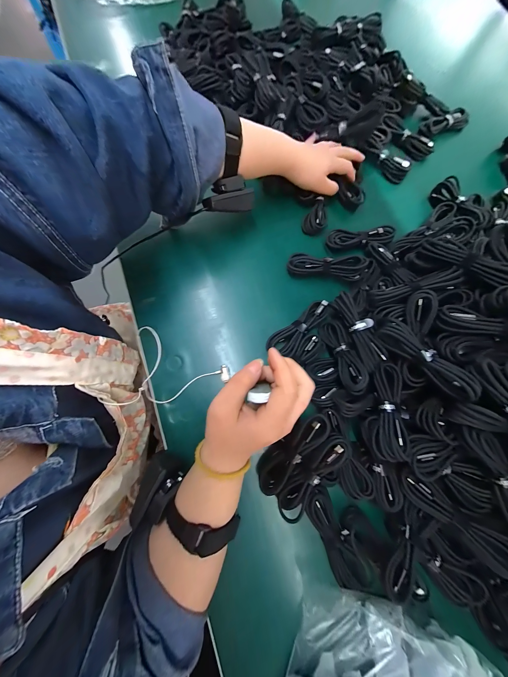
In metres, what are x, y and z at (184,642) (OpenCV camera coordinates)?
(-0.062, 0.273, 0.192)

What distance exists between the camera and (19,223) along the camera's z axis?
15.5cm

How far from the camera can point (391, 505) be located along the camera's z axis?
24.5 cm

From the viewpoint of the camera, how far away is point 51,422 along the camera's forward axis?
0.172 metres

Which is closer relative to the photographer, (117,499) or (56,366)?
(56,366)

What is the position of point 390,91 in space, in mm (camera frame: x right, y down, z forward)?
(269, -487, 421)

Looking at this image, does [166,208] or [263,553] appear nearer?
[166,208]

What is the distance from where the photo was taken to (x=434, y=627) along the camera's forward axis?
23.8 cm

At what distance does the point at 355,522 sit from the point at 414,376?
18.8 cm

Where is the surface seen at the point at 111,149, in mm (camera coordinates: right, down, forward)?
(-125, -165, 188)

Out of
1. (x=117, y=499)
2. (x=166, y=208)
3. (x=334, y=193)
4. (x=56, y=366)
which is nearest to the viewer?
(x=56, y=366)

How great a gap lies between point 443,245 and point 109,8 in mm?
854

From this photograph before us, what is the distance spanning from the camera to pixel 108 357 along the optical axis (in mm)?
233

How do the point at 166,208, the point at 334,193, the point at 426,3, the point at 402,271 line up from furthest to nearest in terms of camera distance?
the point at 426,3 → the point at 334,193 → the point at 402,271 → the point at 166,208

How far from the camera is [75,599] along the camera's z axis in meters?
0.182

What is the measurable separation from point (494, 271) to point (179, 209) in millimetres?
396

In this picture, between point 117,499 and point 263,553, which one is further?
point 263,553

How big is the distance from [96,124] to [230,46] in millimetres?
448

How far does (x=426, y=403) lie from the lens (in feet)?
0.842

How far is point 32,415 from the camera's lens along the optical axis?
0.160m

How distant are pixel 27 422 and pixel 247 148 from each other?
1.183ft

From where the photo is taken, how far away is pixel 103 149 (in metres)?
0.184

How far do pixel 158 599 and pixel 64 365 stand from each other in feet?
0.745
